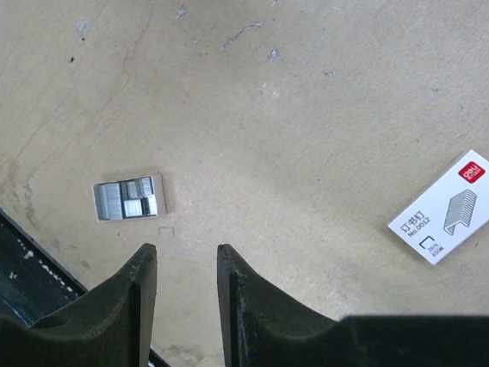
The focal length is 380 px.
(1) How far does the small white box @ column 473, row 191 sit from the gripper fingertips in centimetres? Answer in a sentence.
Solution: The gap between the jaw tips and the small white box @ column 473, row 191 is about 14.8 centimeters.
